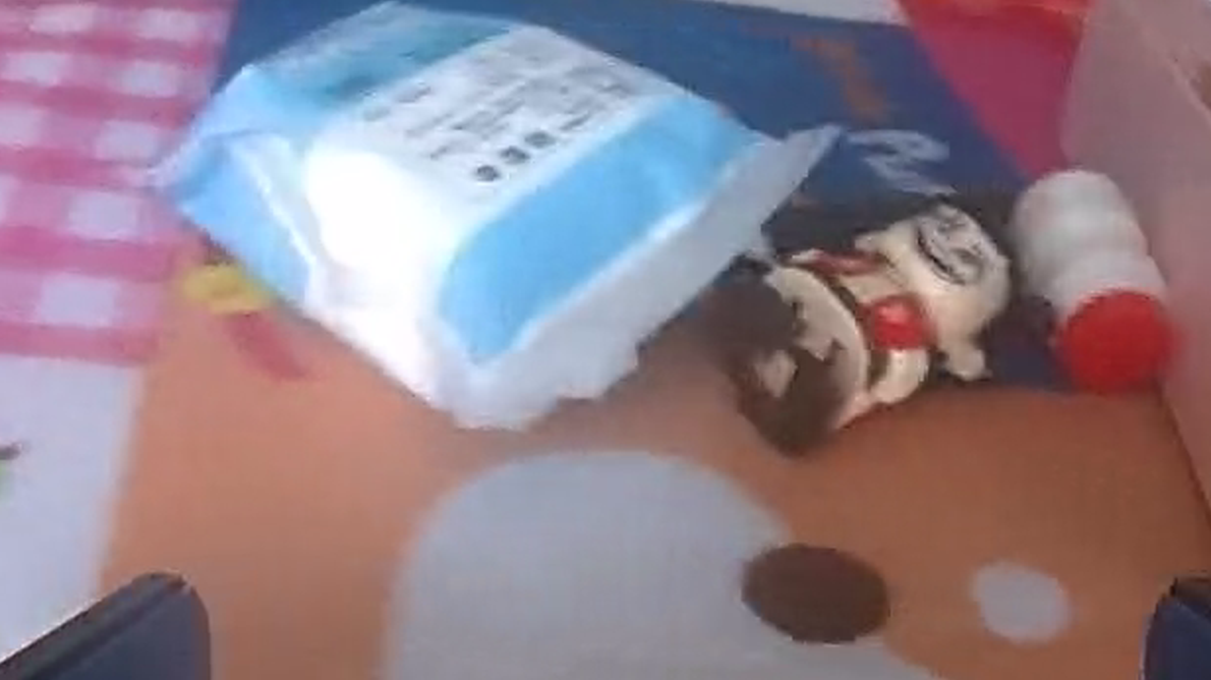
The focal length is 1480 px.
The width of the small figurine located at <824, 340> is 3 centimeters.
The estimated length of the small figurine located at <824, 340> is 5 centimeters.
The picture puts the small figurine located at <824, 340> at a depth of 24 centimeters.
